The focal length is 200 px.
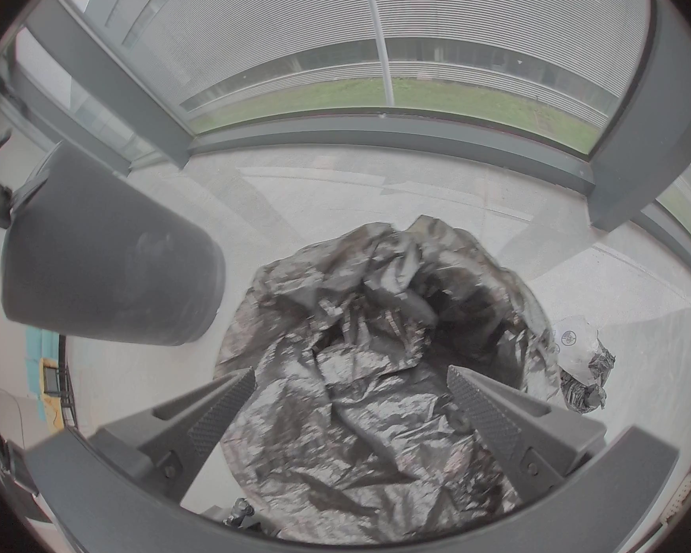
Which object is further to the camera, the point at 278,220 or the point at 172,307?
the point at 278,220

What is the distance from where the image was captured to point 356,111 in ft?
1.394

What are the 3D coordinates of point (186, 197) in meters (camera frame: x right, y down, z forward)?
(-0.614, -0.297, 0.638)

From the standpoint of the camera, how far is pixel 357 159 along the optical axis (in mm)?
420

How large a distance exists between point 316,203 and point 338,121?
0.232 m

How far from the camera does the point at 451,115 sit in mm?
339

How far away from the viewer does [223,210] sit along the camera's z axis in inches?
20.50

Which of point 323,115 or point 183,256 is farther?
point 323,115

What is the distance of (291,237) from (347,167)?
20.0cm

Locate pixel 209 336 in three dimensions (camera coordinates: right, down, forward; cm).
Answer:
(-31.9, 14.2, 42.2)

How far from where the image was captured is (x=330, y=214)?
40.0 centimetres

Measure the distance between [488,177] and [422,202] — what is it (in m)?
0.152

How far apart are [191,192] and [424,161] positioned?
2.627ft

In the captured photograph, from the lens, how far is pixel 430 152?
37.3cm

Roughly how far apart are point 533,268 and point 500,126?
304 mm

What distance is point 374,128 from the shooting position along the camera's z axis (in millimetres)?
388

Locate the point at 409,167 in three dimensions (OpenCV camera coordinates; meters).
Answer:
(0.131, -0.221, 0.376)

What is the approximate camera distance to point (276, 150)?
522 mm

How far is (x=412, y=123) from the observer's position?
1.193 ft

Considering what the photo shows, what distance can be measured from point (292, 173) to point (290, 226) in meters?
0.158
